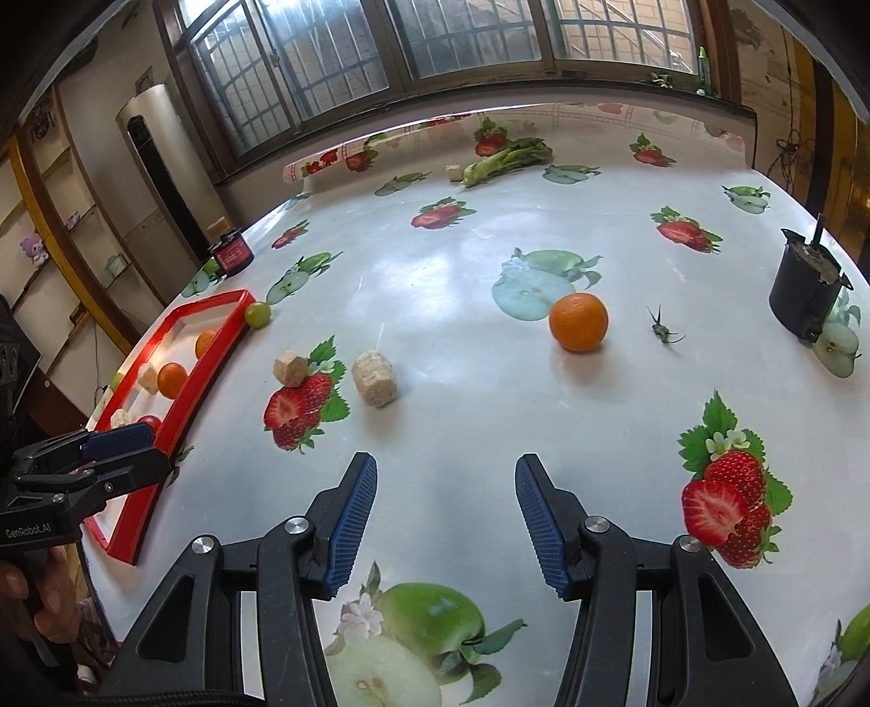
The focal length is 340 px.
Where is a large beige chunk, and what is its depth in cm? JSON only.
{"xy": [373, 371], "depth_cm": 18.5}
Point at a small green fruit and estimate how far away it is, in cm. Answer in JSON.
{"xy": [258, 312], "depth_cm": 28.8}
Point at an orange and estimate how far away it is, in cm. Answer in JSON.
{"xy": [578, 317], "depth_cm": 17.1}
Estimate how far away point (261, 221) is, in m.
0.535
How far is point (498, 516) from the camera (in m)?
0.141
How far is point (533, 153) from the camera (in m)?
0.392
